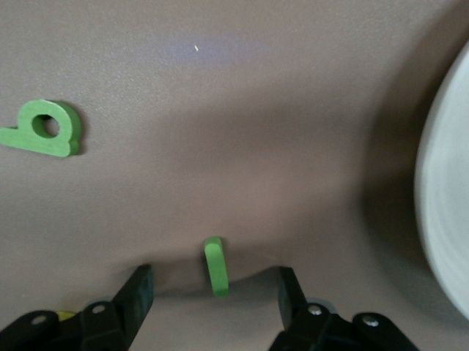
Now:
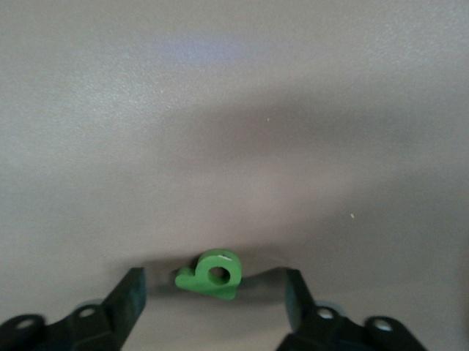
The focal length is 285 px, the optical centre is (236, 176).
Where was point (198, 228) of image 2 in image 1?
[22, 77]
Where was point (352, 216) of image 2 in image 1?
[195, 50]
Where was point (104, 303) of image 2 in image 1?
on the gripper
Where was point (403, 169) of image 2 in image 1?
out of view
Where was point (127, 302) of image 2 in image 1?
on the gripper
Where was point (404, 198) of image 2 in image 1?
[251, 24]
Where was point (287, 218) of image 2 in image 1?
[121, 57]
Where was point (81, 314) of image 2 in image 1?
on the gripper
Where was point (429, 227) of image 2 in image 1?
[285, 59]
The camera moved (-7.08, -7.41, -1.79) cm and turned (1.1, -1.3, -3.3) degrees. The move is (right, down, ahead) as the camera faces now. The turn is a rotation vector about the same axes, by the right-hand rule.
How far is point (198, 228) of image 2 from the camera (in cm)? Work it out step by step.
Match in image 1: (22, 77)
Lens distortion: small
Without the rotation = (22, 77) rotated by (-1.1, 1.3, 3.3) degrees = (39, 73)
Shift in x = 39 - 198 = -159 px
Pixels from centre = 39 - 236 = -197 px
Depth = (focal length * move right - pixels from centre * move ahead) / shift = (285 * (-7.08) - (-197) * (-1.79)) / (-159) = (-2017.8 - 352.63) / (-159) = -2370.43 / (-159) = 14.9 cm
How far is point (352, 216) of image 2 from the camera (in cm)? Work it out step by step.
Match in image 1: (195, 50)
Lens distortion: small
Without the rotation = (195, 50) rotated by (-1.1, 1.3, 3.3) degrees = (209, 55)
Shift in y = 55 - 216 = -161 px
Pixels from centre = 55 - 176 = -121 px
Depth = (focal length * move down - pixels from centre * move ahead) / shift = (285 * (-7.41) - (-121) * (-1.79)) / (-161) = (-2111.85 - 216.59) / (-161) = -2328.44 / (-161) = 14.5 cm
